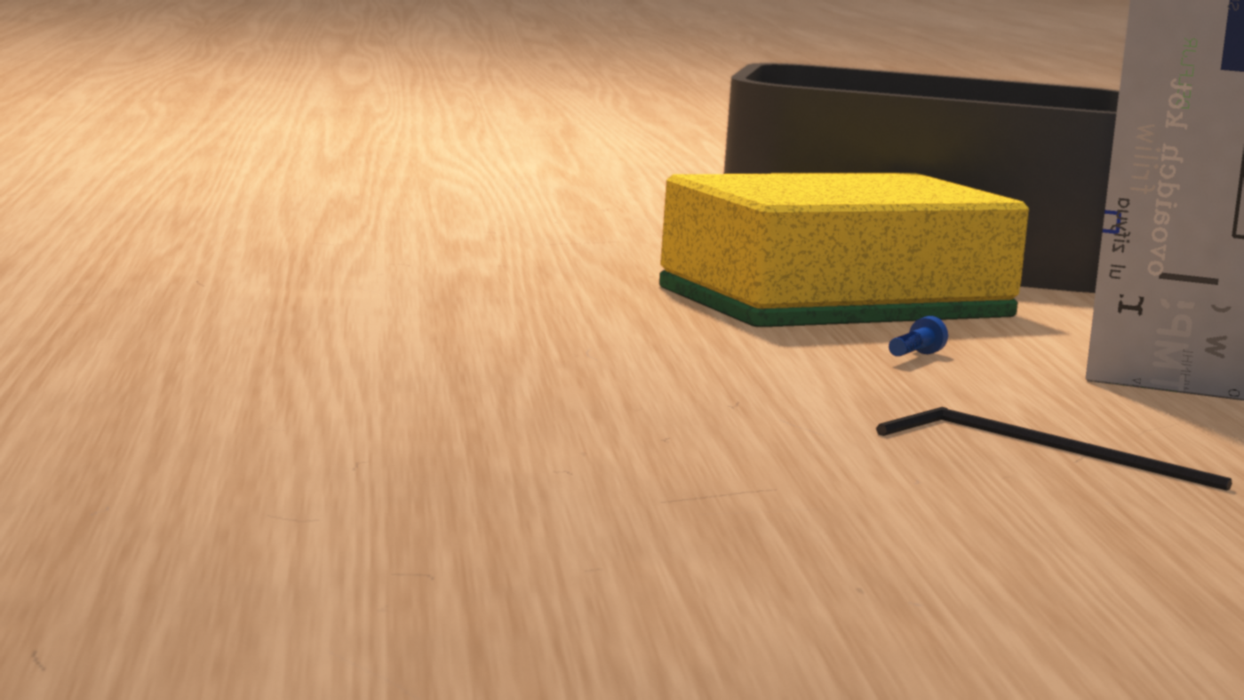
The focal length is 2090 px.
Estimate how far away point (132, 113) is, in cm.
109.9
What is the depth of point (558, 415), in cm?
54.0
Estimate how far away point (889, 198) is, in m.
0.691
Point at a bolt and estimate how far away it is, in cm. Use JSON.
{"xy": [921, 338], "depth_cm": 63.2}
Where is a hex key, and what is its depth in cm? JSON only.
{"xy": [1056, 444], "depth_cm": 54.0}
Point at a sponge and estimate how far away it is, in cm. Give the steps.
Position in the image: (841, 248)
Edge pixels: (661, 251), (1023, 249)
Span in the image = sqrt((1023 - 661)^2 + (251 - 249)^2) = 362 px
True span ≈ 12.2 cm
Depth = focal length * true span / span in the image = 2090 * 12.2 / 362 = 70.4 cm
